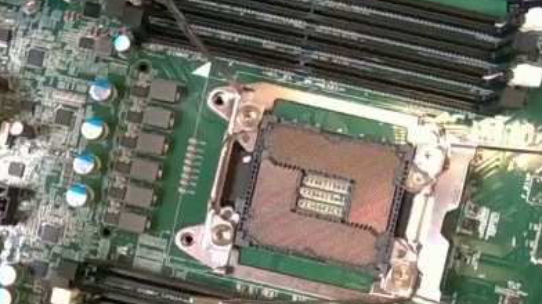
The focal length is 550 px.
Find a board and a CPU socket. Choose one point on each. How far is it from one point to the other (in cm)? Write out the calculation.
Board: at (524, 227), depth ≈ 20.9 cm
CPU socket: at (306, 192), depth ≈ 21.2 cm
Gap in the image plane ≈ 8.6 cm
Depth gap = 21.2 - 20.9 = 0.3 cm
Total distance = √(gap in the image plane² + depth gap²) = √(8.6² + 0.3²) = 8.6 cm
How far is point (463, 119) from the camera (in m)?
0.209
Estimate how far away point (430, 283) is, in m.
0.199
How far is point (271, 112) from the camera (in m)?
0.213
